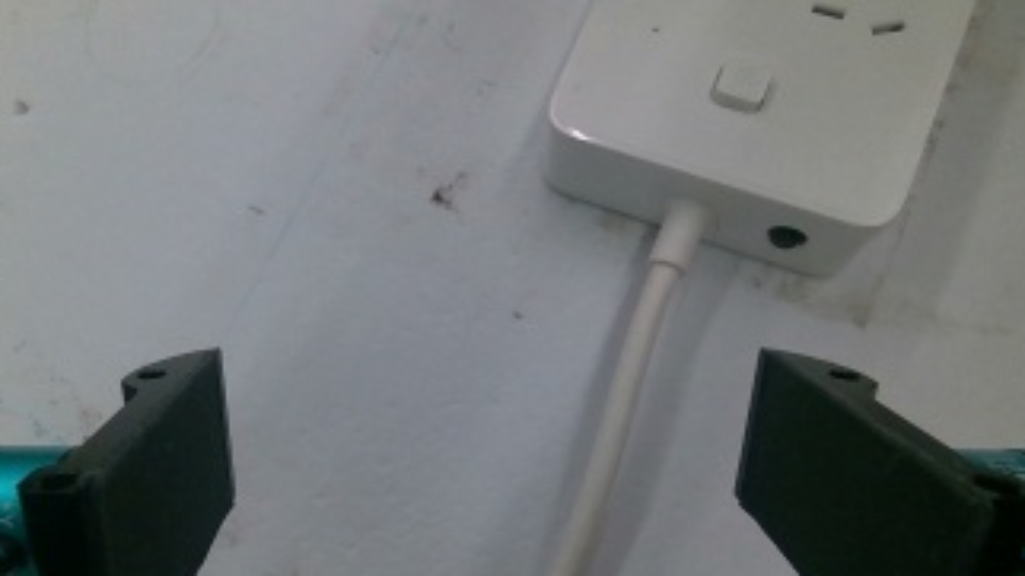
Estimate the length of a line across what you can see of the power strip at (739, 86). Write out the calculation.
Real size ≈ 8.5 cm
Edge pixels: (581, 33), (922, 149)
Apparent size = √((922 - 581)² + (149 - 33)²) = 360 px
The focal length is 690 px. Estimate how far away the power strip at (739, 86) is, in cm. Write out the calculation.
Distance from the camera = focal length · real size / apparent size = 690 · 8.5 / 360 = 16.3 cm
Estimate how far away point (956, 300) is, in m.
0.17
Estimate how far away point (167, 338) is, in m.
0.21
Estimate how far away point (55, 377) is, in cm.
20.8
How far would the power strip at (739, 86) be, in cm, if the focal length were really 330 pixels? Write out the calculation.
Distance from the camera = focal length · real size / apparent size = 330 · 8.5 / 360 = 7.8 cm
